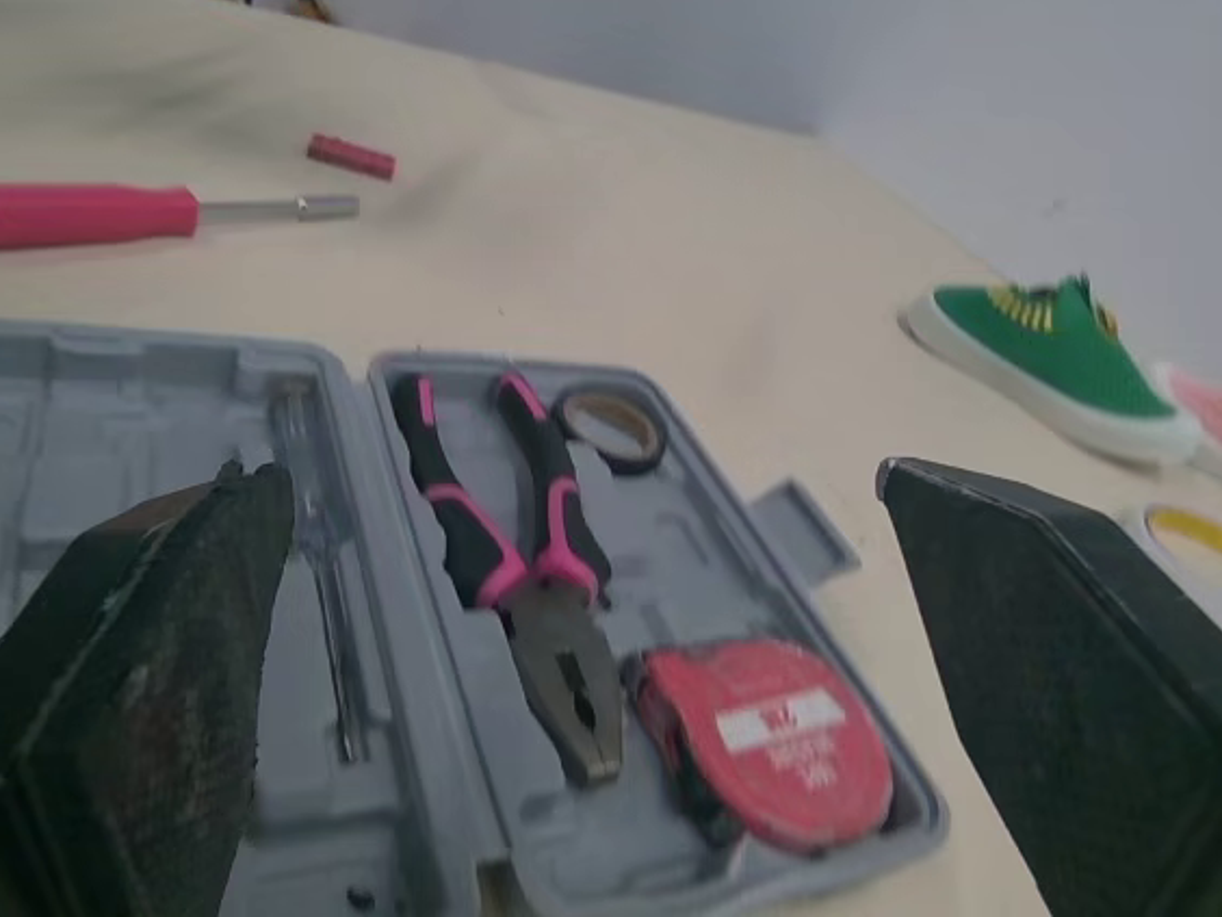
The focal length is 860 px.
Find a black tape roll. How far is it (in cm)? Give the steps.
Pixel: (588, 412)
Edges: (573, 390), (659, 460)
Apparent size = √((659 − 573)² + (460 − 390)²) = 111 px
Actual size ≈ 4.3 cm
Depth = focal length × actual size ÷ apparent size = 860 × 4.3 ÷ 111 = 33.3 cm
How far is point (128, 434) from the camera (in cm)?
24.5
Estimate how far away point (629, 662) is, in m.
0.230
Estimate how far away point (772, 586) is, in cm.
26.5
